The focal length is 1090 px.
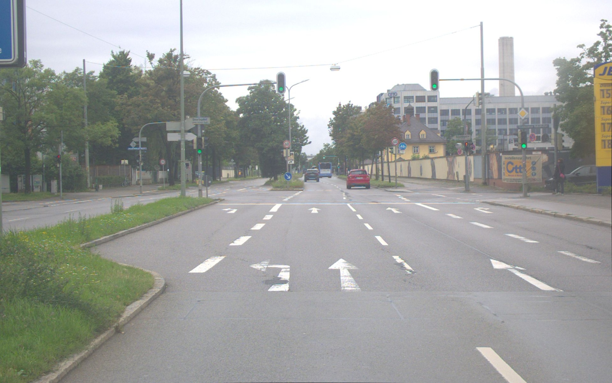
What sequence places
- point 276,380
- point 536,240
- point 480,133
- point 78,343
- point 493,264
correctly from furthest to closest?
point 480,133
point 536,240
point 493,264
point 78,343
point 276,380

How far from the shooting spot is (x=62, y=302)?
31.2ft

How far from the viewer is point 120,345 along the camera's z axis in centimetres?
955

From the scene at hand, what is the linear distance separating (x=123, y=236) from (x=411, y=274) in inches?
373

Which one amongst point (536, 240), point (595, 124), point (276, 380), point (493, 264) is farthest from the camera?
point (595, 124)

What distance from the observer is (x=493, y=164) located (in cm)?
7642

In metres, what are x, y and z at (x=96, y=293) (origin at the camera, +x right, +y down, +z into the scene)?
(-1.95, 0.99, 10.27)

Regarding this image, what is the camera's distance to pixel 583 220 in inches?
1255

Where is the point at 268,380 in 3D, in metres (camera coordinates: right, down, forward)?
(-0.26, 1.41, 8.03)

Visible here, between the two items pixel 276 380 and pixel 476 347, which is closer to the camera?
pixel 276 380

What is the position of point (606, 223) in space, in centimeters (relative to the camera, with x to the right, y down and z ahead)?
(823, 97, 2967)

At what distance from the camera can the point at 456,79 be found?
5254 centimetres

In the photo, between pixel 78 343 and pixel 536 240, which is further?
pixel 536 240

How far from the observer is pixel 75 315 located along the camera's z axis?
929 centimetres

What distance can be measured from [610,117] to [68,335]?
4340 centimetres

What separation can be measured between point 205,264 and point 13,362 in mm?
10114

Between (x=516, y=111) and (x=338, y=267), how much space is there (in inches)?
1441

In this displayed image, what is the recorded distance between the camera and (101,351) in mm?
8851

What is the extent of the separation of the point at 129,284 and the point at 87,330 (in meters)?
3.60

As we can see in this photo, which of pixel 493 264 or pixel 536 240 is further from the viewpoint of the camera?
pixel 536 240

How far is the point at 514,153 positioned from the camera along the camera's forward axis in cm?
7038

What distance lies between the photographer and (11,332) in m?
8.73

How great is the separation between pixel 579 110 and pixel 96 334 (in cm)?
4747
